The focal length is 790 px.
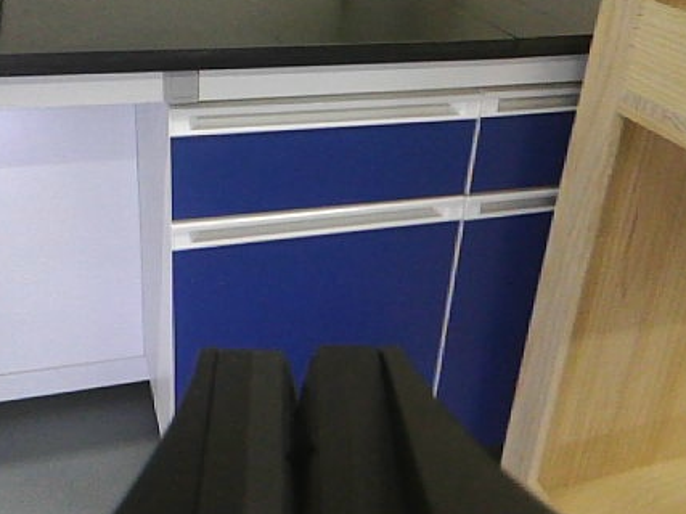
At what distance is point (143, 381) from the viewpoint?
1504 millimetres

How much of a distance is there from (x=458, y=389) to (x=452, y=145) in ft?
1.34

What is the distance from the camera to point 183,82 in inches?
33.98

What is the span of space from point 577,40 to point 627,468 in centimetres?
69.9

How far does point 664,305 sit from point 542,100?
347mm

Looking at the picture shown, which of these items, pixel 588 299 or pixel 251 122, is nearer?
pixel 251 122

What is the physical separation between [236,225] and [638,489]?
788mm

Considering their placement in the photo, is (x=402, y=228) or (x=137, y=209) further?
(x=137, y=209)

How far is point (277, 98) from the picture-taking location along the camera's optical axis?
913mm

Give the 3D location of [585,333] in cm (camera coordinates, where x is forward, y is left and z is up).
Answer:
(112.1, -32.7, -10.2)

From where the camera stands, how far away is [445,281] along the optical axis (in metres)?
1.13

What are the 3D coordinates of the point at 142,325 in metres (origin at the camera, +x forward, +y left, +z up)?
(1.436, 0.363, -0.124)

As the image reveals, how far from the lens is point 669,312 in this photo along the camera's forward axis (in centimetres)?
116.2

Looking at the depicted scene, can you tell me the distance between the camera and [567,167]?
3.375ft

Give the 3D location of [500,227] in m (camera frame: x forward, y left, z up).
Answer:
(1.114, -0.216, 0.042)

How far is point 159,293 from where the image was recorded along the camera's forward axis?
1103 mm

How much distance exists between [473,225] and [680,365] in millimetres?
402

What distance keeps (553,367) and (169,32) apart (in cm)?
67.3

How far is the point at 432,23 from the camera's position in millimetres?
999

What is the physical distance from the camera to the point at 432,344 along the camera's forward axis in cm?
118.1

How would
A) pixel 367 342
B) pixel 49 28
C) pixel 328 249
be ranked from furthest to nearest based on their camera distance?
pixel 367 342 → pixel 328 249 → pixel 49 28

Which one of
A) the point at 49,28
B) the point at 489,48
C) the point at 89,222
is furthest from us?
the point at 89,222
